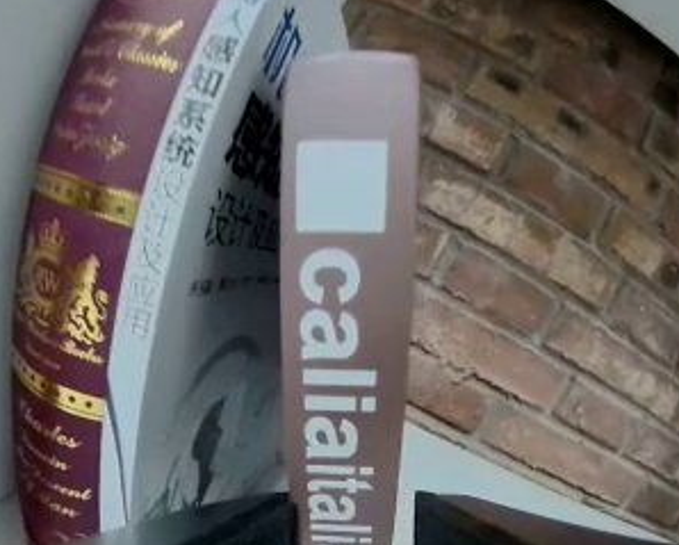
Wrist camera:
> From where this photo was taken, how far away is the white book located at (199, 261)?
0.08 m
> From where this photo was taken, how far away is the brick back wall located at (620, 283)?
0.30 m
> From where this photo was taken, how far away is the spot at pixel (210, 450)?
0.13 m
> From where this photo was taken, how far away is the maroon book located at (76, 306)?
0.08 m
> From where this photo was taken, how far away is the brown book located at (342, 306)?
0.08 m
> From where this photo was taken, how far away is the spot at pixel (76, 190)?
0.08 m
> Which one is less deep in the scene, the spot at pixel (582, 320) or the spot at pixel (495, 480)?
the spot at pixel (495, 480)
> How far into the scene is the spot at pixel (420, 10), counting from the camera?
0.32 m
